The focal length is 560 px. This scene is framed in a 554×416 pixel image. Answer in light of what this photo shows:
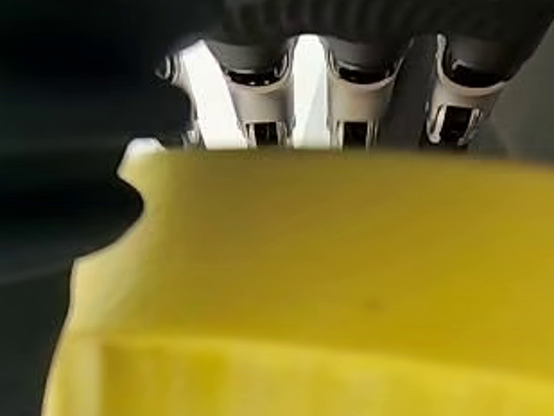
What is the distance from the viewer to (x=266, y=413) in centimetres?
8.0

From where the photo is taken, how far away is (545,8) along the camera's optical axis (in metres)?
0.077

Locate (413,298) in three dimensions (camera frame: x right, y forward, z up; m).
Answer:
(0.018, 0.071, -0.012)

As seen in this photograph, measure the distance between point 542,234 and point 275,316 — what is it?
0.036 meters

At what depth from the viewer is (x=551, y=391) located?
6.2 centimetres

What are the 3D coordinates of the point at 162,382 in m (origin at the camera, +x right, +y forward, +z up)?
(-0.017, 0.083, -0.026)

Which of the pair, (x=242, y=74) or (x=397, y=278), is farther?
(x=242, y=74)

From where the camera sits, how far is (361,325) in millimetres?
72

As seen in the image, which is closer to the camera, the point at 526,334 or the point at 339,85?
the point at 526,334

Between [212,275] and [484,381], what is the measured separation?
4.0 centimetres

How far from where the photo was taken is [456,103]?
12.1 cm

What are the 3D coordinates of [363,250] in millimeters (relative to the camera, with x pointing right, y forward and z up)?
(12, 76, -6)

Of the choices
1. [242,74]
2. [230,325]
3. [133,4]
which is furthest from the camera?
[242,74]

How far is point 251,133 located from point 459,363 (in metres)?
0.096

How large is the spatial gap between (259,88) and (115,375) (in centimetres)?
7.3

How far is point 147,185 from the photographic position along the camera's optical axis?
9.2 centimetres

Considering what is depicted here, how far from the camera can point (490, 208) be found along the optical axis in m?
0.072

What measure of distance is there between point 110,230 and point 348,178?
0.115 ft

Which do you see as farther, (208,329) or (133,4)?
(208,329)

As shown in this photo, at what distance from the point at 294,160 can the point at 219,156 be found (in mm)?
13

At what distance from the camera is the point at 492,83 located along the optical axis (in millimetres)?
112

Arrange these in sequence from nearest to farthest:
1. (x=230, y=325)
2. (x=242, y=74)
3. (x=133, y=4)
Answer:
(x=133, y=4)
(x=230, y=325)
(x=242, y=74)

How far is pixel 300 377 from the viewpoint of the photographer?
0.074 metres
